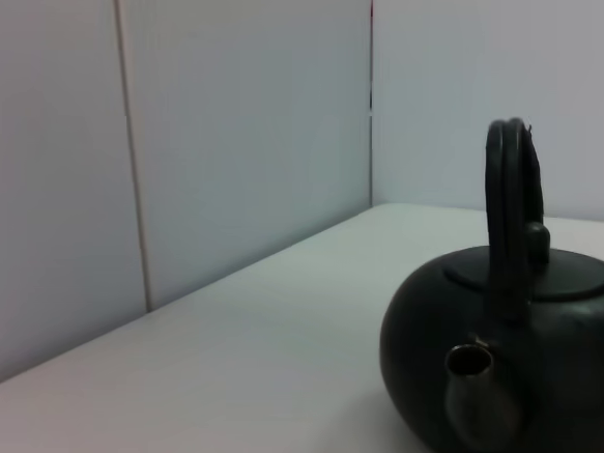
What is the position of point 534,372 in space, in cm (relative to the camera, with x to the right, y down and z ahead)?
(8.9, 5.7, 24.8)

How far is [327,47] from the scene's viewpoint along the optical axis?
679 mm

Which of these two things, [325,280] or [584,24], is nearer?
[325,280]

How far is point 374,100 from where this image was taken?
2.578 feet

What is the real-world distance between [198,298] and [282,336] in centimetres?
10.7

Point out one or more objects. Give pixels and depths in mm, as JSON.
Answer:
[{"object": "teapot", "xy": [520, 388], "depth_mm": 246}]

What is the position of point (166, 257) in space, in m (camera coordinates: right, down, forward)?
(-0.110, 0.025, 0.507)

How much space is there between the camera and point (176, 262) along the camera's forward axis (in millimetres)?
518

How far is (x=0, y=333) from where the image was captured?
15.46 inches

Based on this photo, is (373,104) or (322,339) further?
(373,104)

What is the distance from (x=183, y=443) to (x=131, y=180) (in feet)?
0.704

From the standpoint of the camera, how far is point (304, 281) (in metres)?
0.547

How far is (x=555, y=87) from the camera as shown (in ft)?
2.244

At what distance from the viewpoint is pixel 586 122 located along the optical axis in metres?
0.679

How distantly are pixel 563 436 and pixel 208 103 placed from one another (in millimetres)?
380

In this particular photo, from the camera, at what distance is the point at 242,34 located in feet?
1.820

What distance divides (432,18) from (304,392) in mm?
513

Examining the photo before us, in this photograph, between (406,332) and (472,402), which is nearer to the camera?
(472,402)
